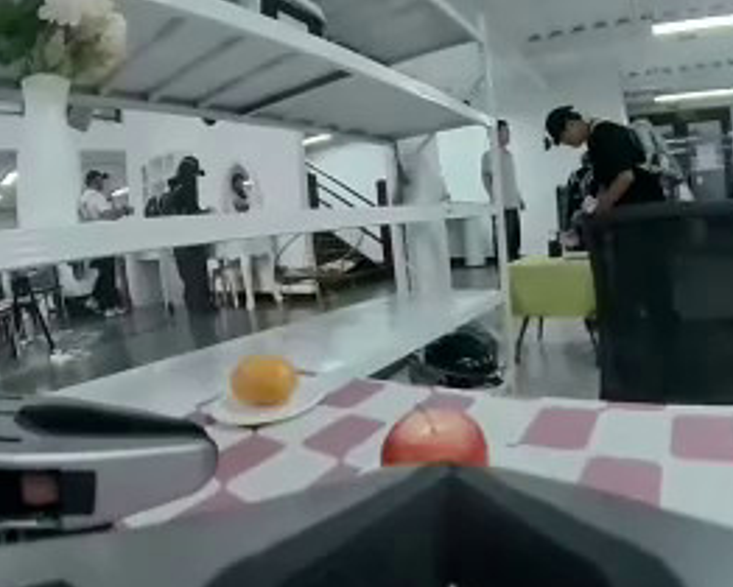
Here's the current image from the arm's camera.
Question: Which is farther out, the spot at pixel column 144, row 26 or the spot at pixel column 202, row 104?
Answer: The spot at pixel column 202, row 104 sits farther back.

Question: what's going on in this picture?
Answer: a gripper's view of a checkered tablecloth with an apple and an orange fruit on a white plate, with white shelves behind it and several people standing around in a big room.

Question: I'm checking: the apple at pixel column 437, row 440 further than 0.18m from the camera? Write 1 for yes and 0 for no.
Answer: 1

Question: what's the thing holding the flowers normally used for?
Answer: it's a vase, used for holding and displaying flowers.

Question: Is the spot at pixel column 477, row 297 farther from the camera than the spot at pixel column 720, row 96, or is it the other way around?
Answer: The spot at pixel column 720, row 96 is more distant.

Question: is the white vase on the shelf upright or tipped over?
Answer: it's upright

